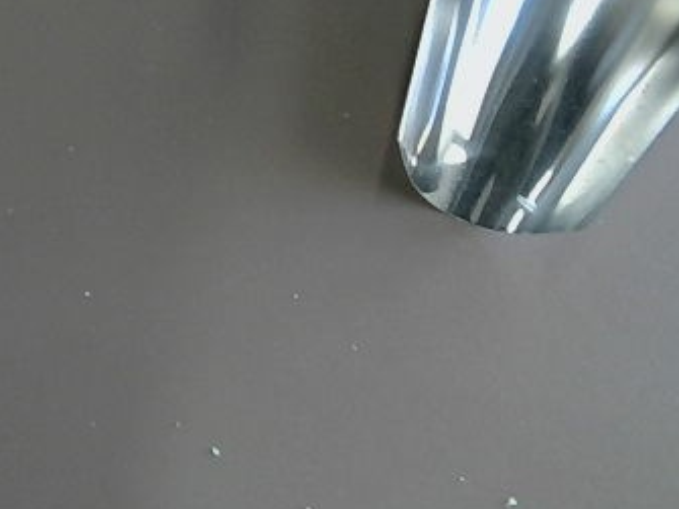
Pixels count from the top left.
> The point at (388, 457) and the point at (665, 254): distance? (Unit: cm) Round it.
13
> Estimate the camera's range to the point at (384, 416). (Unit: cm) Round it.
35
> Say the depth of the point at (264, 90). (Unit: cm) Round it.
34
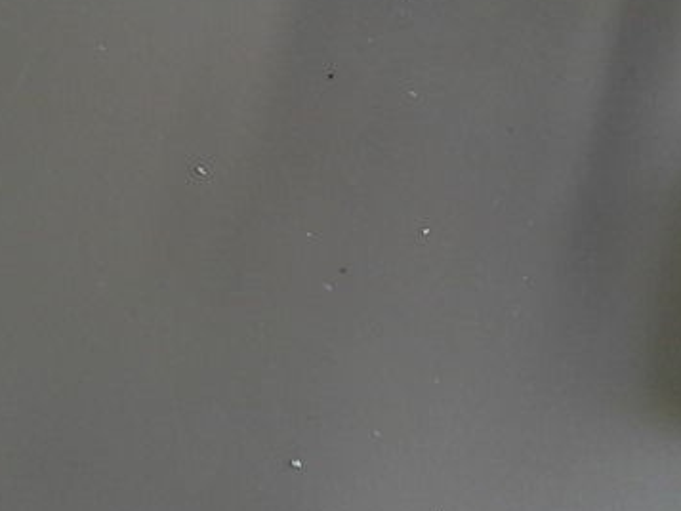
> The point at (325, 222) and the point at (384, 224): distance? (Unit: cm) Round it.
2
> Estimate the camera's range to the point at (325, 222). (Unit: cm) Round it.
33
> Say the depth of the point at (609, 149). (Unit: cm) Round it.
34
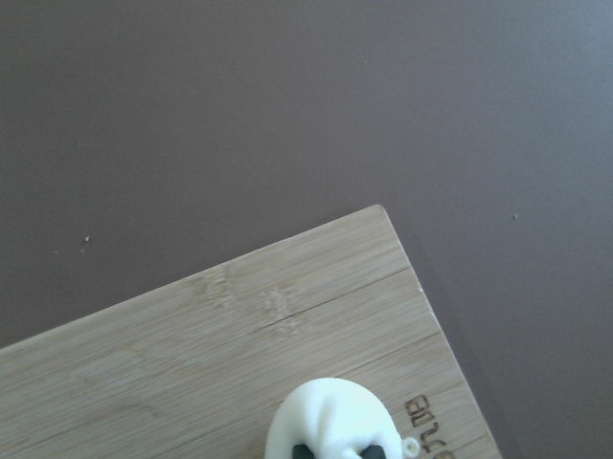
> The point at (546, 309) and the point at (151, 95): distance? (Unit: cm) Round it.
23
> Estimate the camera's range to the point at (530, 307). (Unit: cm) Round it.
22
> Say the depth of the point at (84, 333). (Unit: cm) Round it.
19
